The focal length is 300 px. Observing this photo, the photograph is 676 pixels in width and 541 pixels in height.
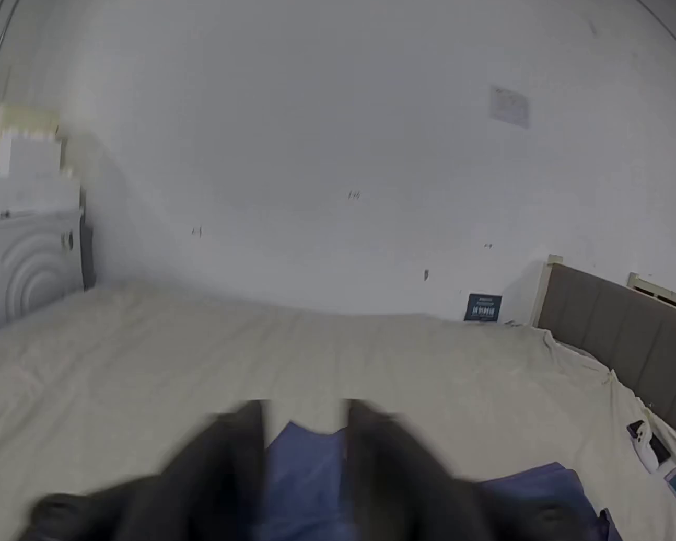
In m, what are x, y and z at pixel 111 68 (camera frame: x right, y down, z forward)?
(-1.109, -1.044, 0.957)

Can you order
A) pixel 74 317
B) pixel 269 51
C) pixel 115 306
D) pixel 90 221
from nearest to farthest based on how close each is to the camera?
pixel 74 317, pixel 115 306, pixel 269 51, pixel 90 221

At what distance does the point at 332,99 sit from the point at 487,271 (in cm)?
96.7

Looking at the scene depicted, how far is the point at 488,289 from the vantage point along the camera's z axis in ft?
4.027

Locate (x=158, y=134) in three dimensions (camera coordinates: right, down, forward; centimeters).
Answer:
(-77.7, -61.4, 105.6)

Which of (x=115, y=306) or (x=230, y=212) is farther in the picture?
(x=230, y=212)

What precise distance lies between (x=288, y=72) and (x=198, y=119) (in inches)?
16.64

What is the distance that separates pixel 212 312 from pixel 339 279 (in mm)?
515

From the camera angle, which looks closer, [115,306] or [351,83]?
[115,306]

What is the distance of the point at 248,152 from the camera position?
109.3 cm

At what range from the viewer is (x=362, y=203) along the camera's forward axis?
3.760 ft

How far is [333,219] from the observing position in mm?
1157

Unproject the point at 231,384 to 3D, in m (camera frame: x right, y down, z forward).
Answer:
(-0.228, 0.252, 0.586)

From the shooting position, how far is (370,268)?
1197 millimetres

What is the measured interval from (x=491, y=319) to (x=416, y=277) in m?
0.436

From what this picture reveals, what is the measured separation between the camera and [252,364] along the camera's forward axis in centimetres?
68.3

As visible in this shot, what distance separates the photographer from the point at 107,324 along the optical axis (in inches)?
27.98

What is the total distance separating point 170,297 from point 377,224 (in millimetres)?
866

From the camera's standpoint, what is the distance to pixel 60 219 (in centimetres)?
86.6

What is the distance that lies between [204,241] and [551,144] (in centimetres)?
165.4

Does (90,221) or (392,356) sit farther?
(90,221)

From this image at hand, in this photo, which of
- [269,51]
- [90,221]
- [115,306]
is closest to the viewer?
[115,306]

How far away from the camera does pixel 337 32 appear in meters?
0.985
